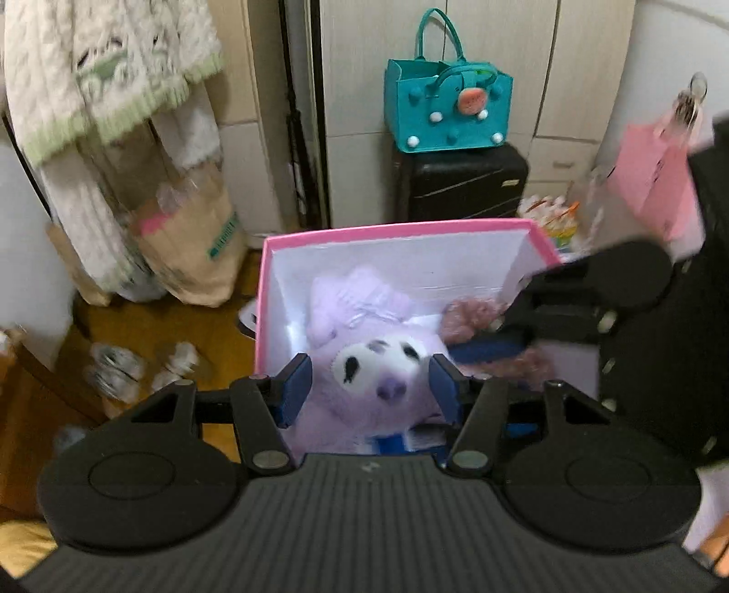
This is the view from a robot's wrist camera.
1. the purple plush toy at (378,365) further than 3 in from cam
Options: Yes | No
Yes
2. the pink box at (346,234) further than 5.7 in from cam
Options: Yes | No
Yes
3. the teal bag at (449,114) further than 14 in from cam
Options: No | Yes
Yes
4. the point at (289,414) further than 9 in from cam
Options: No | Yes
No
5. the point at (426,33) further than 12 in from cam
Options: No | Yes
Yes
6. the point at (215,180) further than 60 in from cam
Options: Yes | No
No
